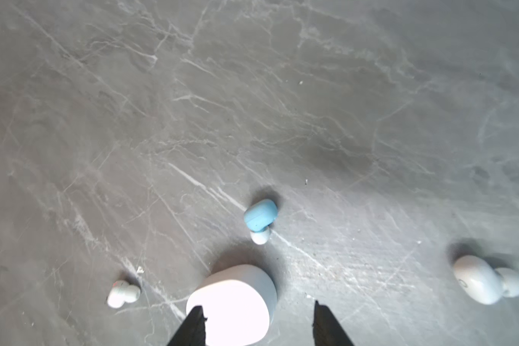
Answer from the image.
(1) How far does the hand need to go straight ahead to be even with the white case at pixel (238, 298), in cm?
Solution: approx. 4 centimetres
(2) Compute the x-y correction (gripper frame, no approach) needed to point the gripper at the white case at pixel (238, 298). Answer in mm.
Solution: left: 14 millimetres, down: 41 millimetres
